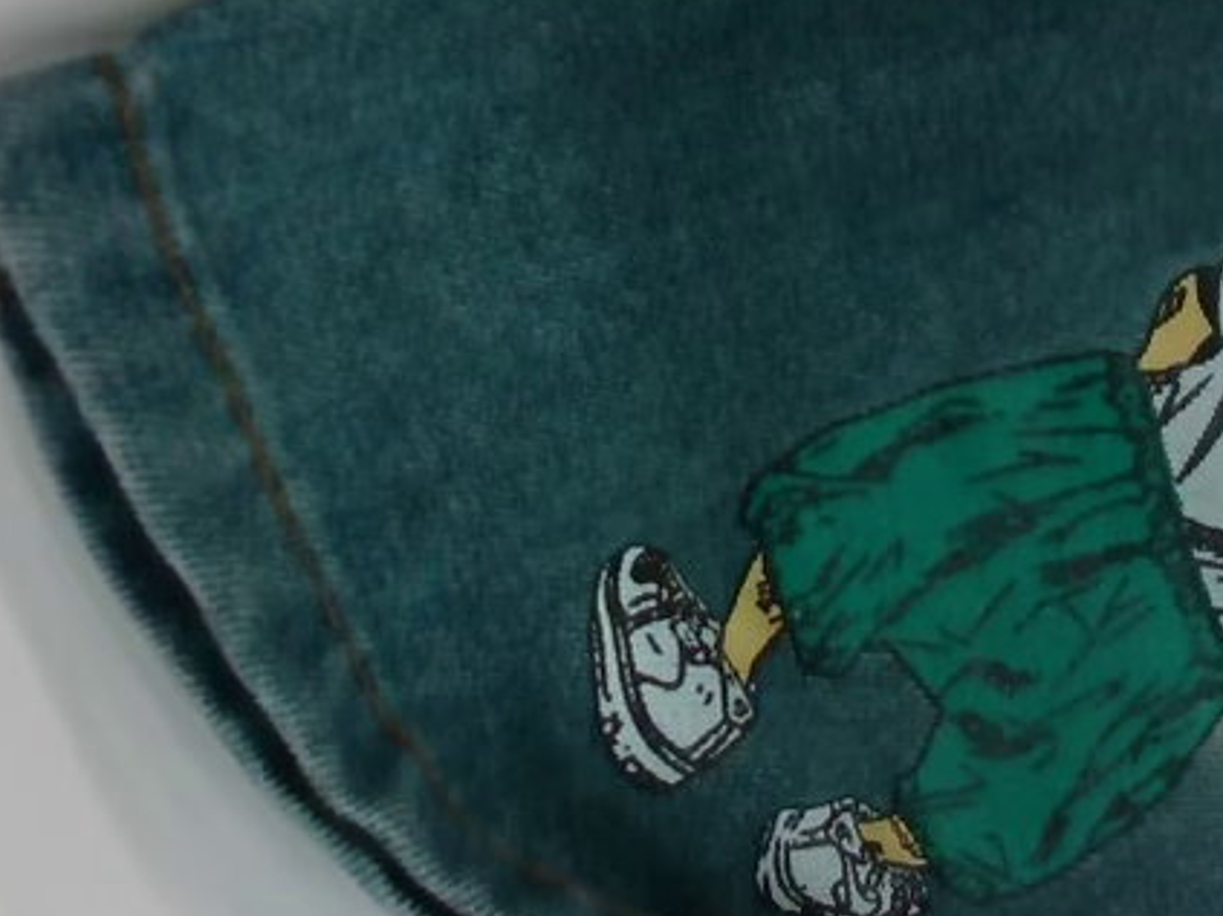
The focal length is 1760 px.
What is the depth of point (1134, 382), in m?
0.224
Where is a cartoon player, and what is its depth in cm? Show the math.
Pixel: (1091, 547)
Endpoints: (1024, 369), (1192, 753)
Apparent size = sqrt((1192 - 1024)^2 + (753 - 369)^2) = 419 px
Real size ≈ 5.4 cm
Distance from the camera = focal length * real size / apparent size = 1760 * 5.4 / 419 = 22.7 cm
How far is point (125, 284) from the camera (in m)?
0.173
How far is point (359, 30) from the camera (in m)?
0.183
